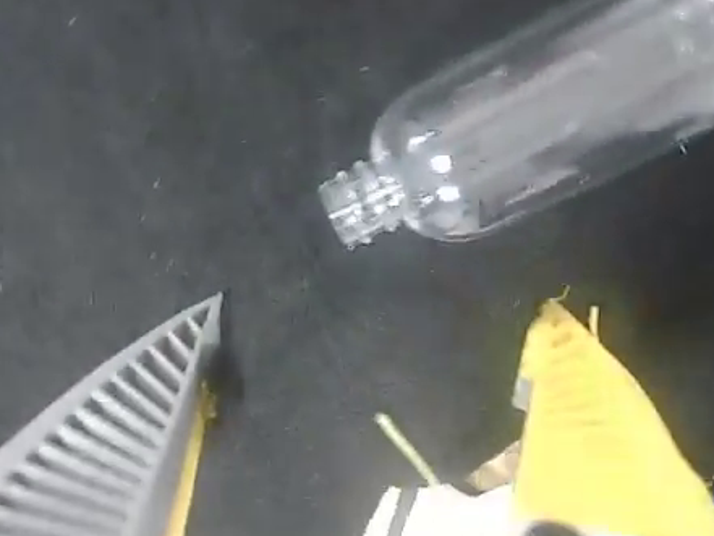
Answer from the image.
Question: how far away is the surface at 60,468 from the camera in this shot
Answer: Somewhere near 9.0 cm.

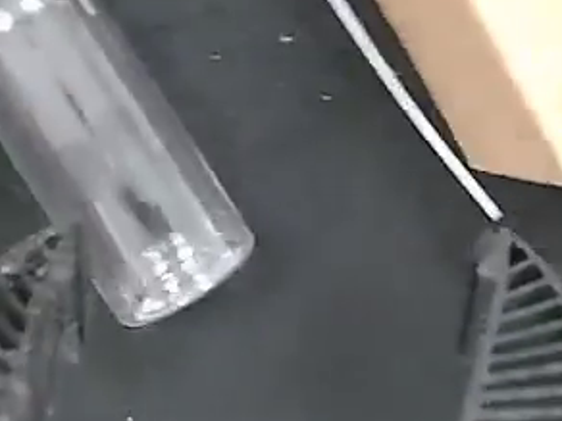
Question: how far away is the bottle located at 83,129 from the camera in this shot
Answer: Somewhere near 20.5 cm.

